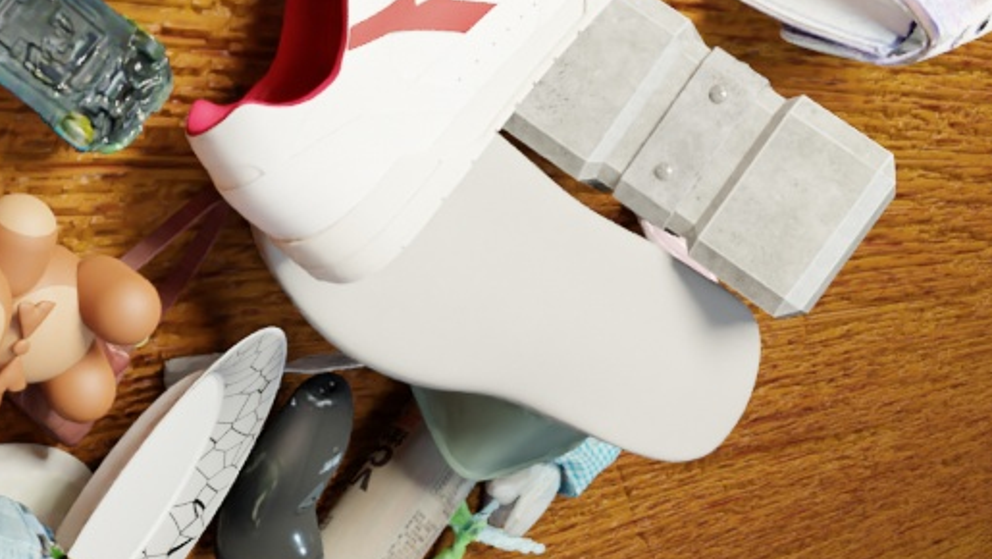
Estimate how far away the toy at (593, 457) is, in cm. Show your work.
Edge pixels: (683, 243), (503, 535)
Physical span across the line of sight ~ 18.8 cm
Span in the image = sqrt((683 - 503)**2 + (535 - 243)**2) = 343 px
Focal length ~ 1770 px
Depth = focal length * physical span / span in the image = 1770 * 18.8 / 343 = 97.0 cm
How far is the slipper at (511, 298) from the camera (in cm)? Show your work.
Edge pixels: (262, 237), (759, 368)
Physical span across the line of sight ~ 22.7 cm
Span in the image = sqrt((759 - 262)**2 + (368 - 237)**2) = 514 px
Depth = focal length * physical span / span in the image = 1770 * 22.7 / 514 = 78.2 cm
